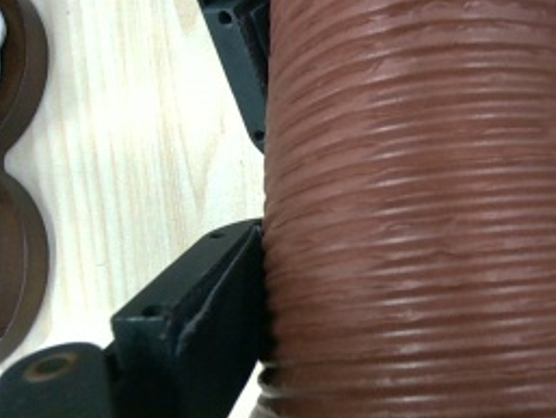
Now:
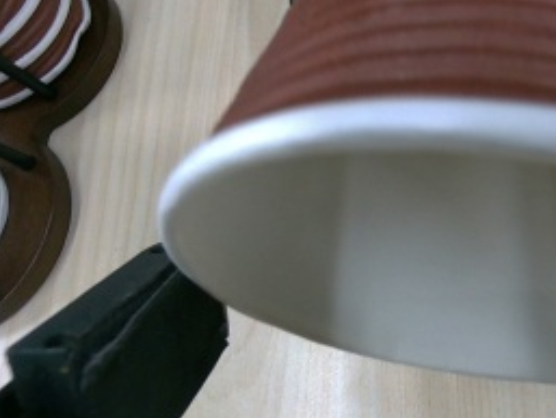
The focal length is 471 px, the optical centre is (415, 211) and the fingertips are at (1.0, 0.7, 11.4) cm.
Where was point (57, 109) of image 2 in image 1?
[1, 132]
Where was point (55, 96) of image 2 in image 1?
out of view
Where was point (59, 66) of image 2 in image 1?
out of view
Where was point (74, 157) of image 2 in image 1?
[34, 177]
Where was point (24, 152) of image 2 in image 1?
out of view
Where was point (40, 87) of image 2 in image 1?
out of view
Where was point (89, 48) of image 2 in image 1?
[13, 59]
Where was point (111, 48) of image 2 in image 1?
[37, 54]
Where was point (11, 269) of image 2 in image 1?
[5, 303]
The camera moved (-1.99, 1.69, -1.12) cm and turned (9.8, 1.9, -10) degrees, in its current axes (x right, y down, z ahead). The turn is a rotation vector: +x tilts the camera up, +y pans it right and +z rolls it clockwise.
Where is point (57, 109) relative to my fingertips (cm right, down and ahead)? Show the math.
In image 1: (1, 132)
Lens distortion: small
With the camera's turn undone = (1, 132) rotated by (-9.8, -1.9, 10) degrees = (-2, 140)
Parallax in x = -2 - 57 = -59 px
Pixels from centre = -2 - 415 = -417 px
Depth = (focal length · move right - pixels from centre · move ahead) / parallax = (471 · (-1.99) - (-417) · (-1.12)) / (-59) = (-937.29 - 467.04) / (-59) = -1404.33 / (-59) = 23.8 cm
Right of the camera ≈ -18.3 cm
Down from the camera ≈ -5.2 cm
From the fingertips = (right, down, depth) - fingertips = (-18.3, -5.2, 23.8) - (1.0, 0.7, 11.4) = (-19.3, -5.9, 12.4) cm
Between the fingers? no
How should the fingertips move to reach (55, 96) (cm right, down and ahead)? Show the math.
In image 1: out of view, so can't triangulate
Depth ≈ 23.3 cm
Right of the camera ≈ -18.0 cm
Down from the camera ≈ -5.7 cm
From the fingertips = (right, down, depth) - fingertips = (-18.0, -5.7, 23.3) - (1.0, 0.7, 11.4) = (-19.0, -6.4, 11.9) cm
Between the fingers? no
